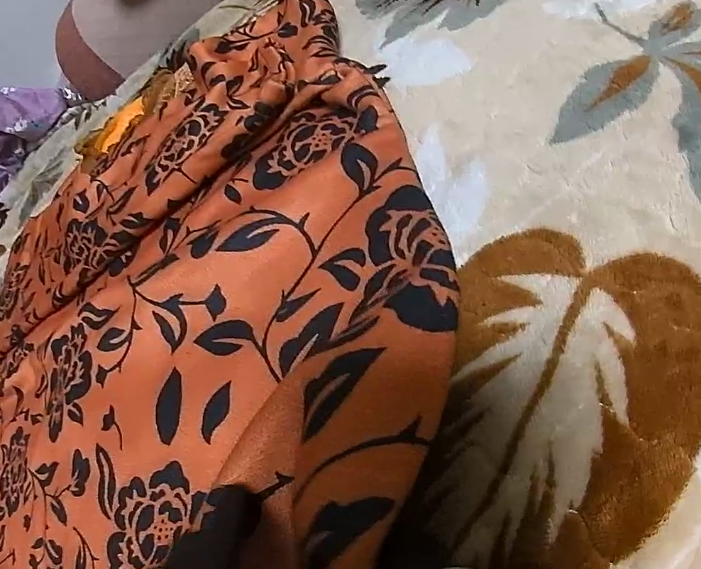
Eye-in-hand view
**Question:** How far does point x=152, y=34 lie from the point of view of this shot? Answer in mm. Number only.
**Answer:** 531

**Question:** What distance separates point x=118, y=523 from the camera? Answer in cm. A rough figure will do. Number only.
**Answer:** 16

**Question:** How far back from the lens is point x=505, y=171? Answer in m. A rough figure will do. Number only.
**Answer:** 0.16

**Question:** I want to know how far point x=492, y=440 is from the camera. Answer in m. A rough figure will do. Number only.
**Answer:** 0.11

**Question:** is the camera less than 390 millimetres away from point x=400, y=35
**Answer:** yes

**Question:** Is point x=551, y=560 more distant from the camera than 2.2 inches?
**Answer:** yes

